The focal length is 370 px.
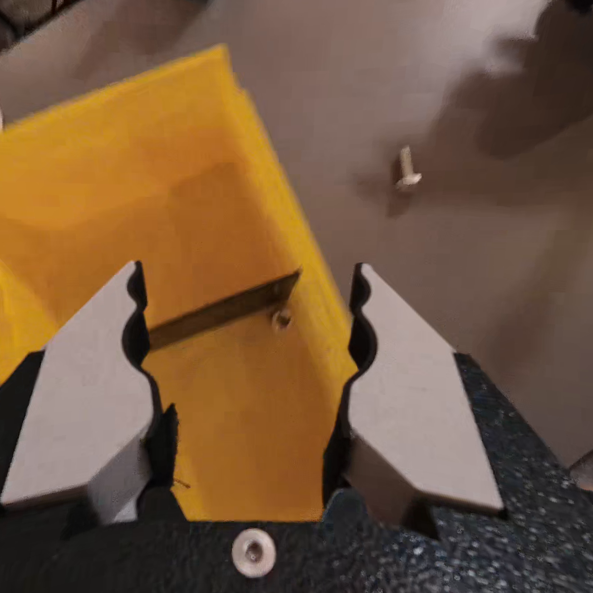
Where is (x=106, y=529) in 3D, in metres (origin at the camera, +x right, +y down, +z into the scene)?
(-0.027, 0.033, 0.048)

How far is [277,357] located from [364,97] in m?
0.237

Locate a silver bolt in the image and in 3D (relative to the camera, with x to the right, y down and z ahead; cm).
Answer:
(407,169), at (8.4, -10.1, 30.7)

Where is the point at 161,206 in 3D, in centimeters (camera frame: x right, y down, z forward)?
(-11.9, -7.8, 30.3)

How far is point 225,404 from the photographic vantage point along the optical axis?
0.275 metres

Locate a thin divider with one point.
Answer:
[224,318]

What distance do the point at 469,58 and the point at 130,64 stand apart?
1.001 ft

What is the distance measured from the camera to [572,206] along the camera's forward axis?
31.6 centimetres

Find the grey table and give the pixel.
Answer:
(474, 287)

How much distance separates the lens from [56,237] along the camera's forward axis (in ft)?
0.959

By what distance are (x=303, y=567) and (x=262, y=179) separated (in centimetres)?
21.6

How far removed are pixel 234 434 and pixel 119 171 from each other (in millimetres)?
220

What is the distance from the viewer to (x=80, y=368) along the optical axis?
7.8 cm

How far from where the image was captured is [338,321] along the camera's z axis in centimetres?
19.0

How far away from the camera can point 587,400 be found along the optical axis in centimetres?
28.8

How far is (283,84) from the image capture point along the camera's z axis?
0.331 m

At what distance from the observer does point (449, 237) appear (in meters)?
0.308
